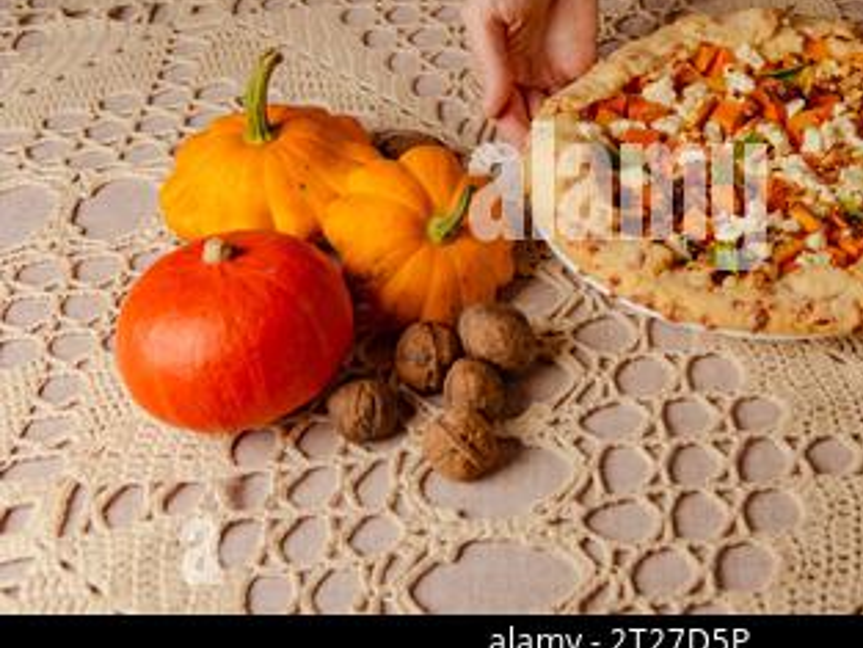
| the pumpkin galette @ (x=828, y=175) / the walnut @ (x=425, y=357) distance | 28 cm |
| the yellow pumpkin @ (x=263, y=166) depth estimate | 126 cm |
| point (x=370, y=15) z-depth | 150 cm |
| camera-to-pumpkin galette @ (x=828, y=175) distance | 131 cm |
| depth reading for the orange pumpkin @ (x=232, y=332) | 116 cm |
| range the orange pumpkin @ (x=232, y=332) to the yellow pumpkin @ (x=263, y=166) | 14 cm |
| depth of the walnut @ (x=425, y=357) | 120 cm |
